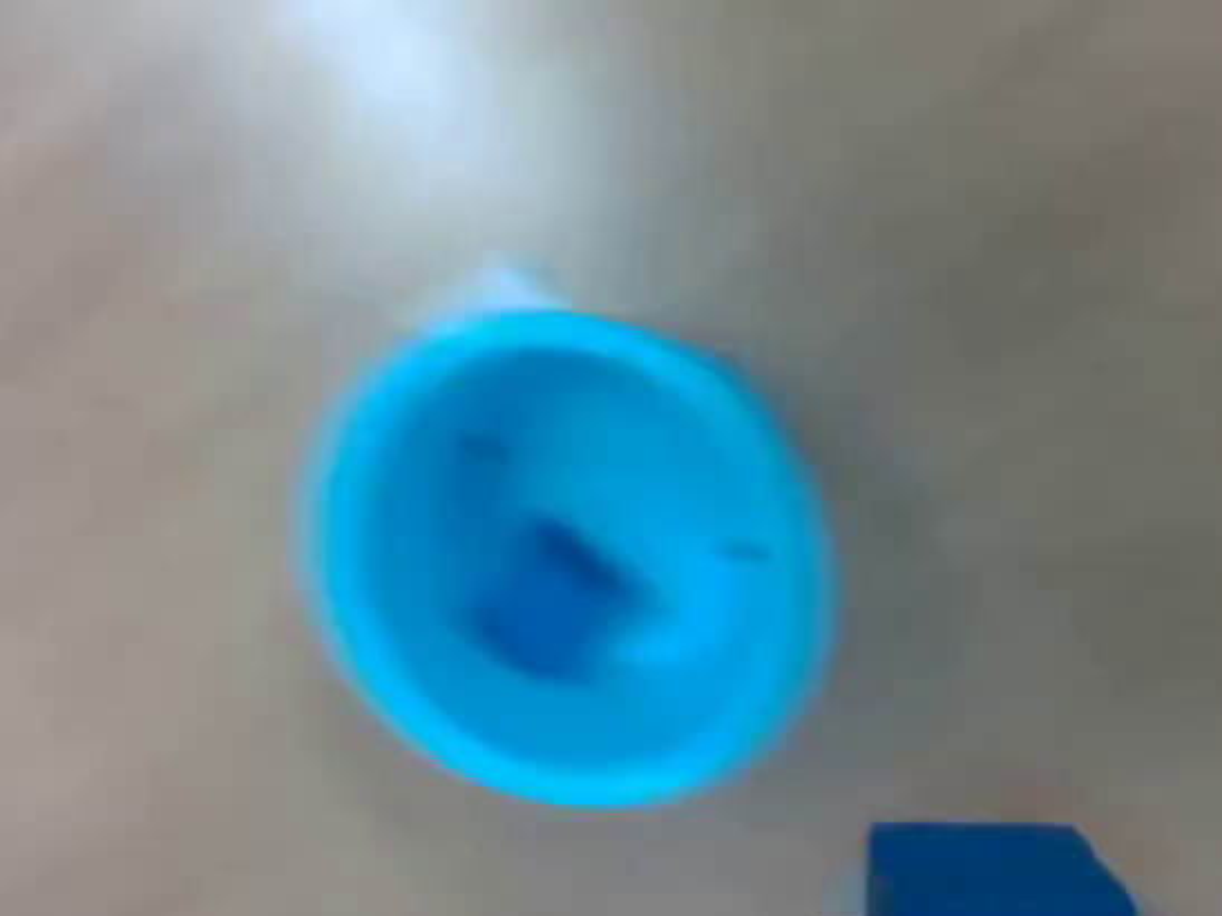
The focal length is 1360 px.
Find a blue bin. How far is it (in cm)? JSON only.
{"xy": [568, 568], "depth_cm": 33.5}
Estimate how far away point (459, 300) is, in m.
0.332
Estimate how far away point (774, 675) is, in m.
0.270
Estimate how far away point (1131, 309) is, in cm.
31.8
